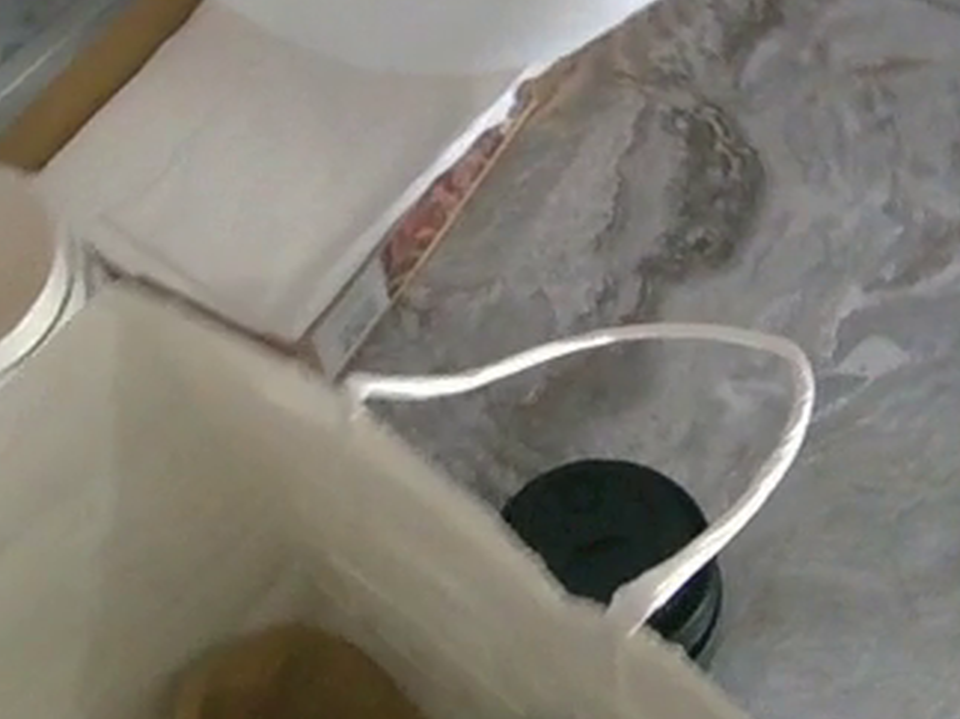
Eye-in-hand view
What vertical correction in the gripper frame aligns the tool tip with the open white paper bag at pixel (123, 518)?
The up/down move of the end effector in its own frame that lines it up with the open white paper bag at pixel (123, 518) is 15.3 centimetres down.
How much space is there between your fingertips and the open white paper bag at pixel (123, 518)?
The Euclidean distance from the gripper fingertips to the open white paper bag at pixel (123, 518) is 26.3 centimetres.
